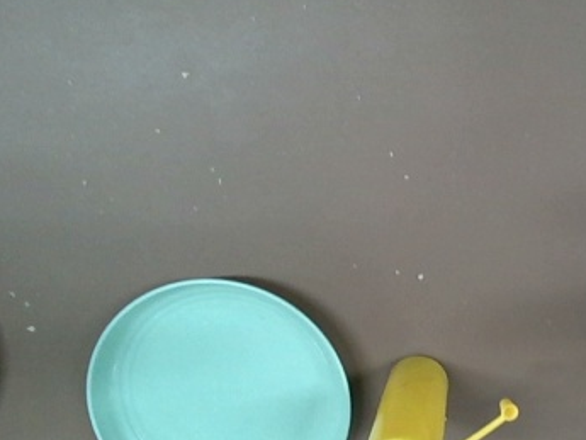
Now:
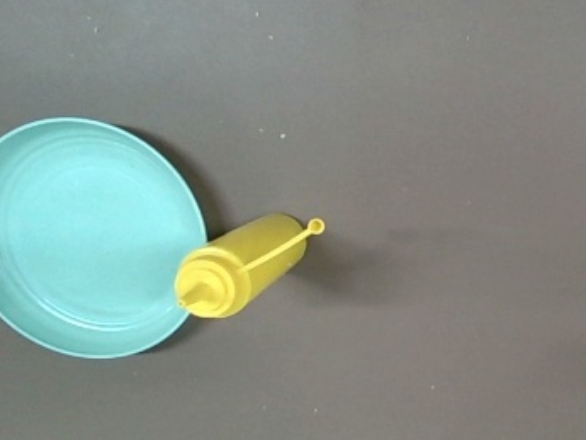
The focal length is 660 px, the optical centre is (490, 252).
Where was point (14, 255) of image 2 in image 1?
[141, 416]
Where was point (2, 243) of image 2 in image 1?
[128, 406]
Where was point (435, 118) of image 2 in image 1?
[581, 248]
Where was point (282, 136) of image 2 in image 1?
[420, 277]
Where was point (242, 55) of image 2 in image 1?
[375, 197]
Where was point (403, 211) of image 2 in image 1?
[548, 344]
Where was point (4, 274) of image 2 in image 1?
[132, 437]
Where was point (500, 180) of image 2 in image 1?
out of view
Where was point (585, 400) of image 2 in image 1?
out of view
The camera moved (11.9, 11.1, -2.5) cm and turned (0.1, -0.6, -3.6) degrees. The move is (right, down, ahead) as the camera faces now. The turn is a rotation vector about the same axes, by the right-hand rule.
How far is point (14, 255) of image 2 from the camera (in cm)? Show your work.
Same point in image 1: (141, 416)
Lens distortion: too large to triangulate
Depth by eye: about 54.6 cm
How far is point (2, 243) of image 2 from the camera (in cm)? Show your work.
Same point in image 1: (128, 406)
Lens distortion: too large to triangulate
Depth by eye: about 54.1 cm
